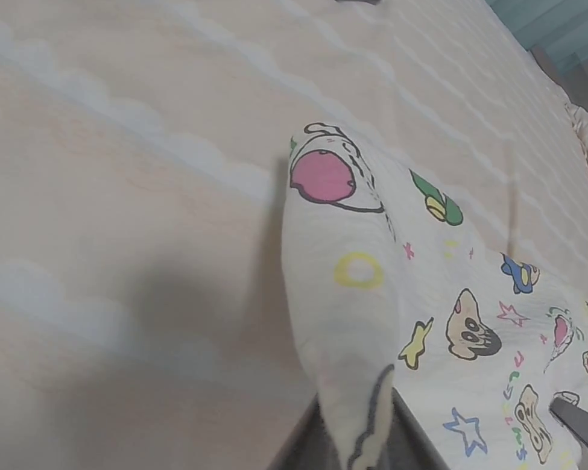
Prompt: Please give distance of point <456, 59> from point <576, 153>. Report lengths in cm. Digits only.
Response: 70.5

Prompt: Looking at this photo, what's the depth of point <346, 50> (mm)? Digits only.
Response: 215

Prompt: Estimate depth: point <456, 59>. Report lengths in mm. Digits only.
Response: 343

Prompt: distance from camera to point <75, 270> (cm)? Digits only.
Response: 9.9

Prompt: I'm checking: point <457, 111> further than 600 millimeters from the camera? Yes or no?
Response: No

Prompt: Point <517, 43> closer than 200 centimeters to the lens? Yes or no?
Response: Yes

